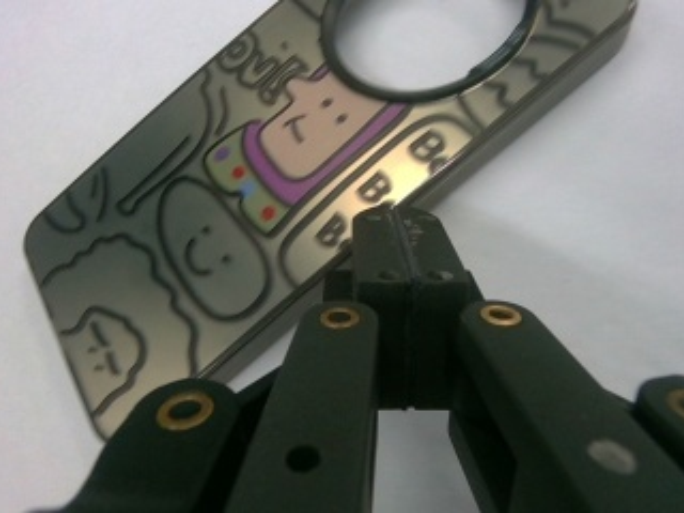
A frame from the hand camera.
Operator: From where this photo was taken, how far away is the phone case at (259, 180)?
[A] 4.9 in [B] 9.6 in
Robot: A
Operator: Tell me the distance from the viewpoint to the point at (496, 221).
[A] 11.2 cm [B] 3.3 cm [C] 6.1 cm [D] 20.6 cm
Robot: A
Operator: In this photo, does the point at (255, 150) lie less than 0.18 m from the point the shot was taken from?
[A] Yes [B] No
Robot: A
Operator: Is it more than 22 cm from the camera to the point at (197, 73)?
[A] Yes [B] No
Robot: B
